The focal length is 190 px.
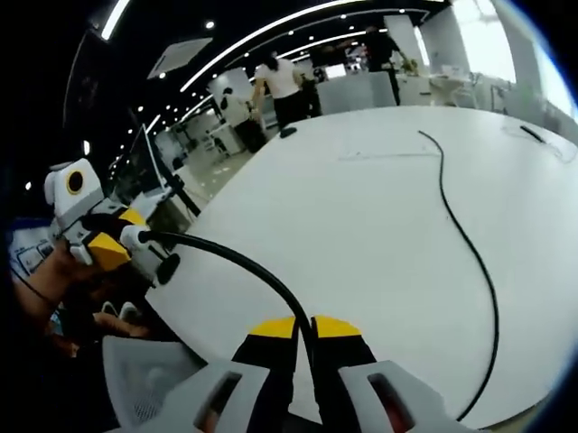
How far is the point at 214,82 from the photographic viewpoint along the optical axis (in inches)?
173.41

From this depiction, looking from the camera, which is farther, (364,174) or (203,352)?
(364,174)

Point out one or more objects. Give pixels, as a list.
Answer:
- gland [135, 237]
- cable [244, 264]

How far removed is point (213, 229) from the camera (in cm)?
51.2

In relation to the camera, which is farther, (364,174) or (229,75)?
(229,75)

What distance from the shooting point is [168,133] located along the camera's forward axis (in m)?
4.353

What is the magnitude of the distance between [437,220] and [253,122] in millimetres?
3692

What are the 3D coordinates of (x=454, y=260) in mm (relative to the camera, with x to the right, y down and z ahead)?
(231, 53, 206)

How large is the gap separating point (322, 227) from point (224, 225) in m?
0.290

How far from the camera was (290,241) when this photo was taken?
0.366m

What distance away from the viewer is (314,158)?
59.7cm

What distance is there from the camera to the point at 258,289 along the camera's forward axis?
309 millimetres

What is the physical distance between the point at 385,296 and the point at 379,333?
0.170ft

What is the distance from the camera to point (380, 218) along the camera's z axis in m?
0.321

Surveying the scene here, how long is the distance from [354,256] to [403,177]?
9.20 inches

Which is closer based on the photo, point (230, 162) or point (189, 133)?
point (230, 162)

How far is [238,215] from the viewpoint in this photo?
51.4cm

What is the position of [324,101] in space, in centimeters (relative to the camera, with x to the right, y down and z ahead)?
(17.1, -76.6, 100.7)
